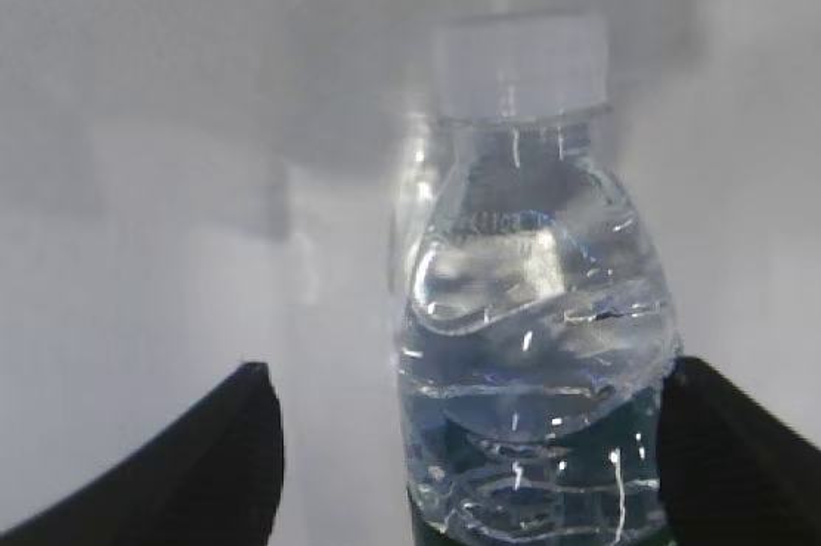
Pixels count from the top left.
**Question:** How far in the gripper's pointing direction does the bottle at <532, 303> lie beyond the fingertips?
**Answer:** 16 millimeters

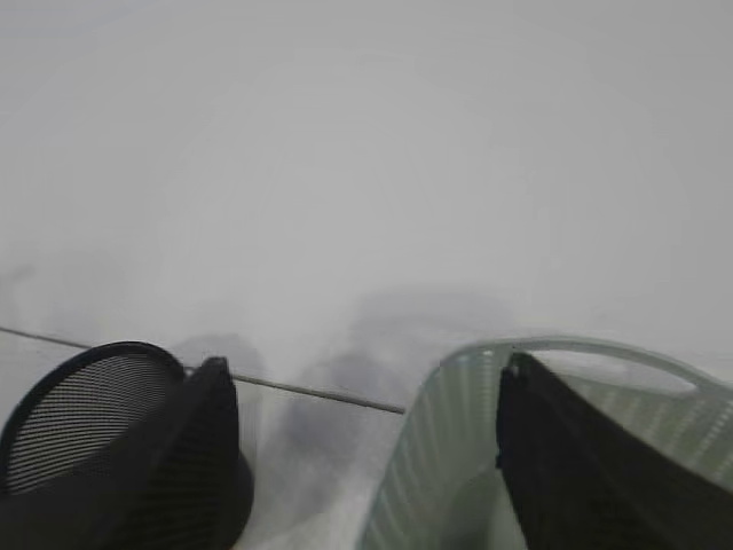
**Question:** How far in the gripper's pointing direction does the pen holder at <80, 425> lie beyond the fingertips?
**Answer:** 123 millimeters

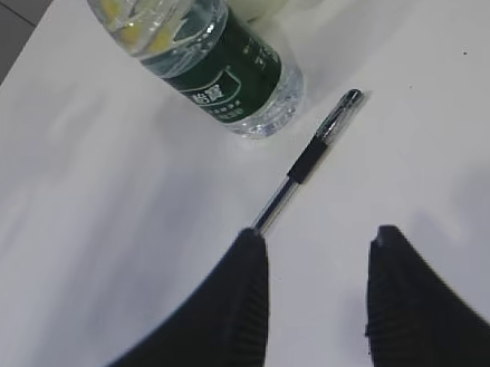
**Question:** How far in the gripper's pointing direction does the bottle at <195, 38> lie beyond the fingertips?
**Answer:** 201 millimeters

